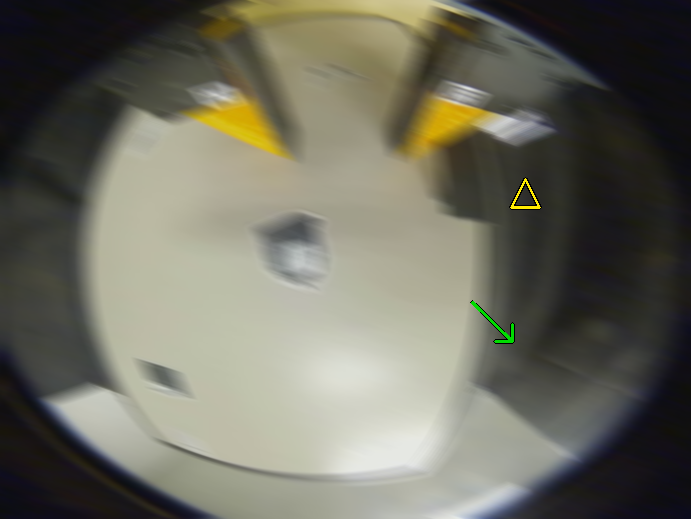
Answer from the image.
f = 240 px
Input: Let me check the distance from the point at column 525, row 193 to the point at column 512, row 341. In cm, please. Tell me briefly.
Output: ~61.1 centimeters
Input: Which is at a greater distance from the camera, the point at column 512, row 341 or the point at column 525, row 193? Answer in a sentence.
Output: I think the point at column 512, row 341.
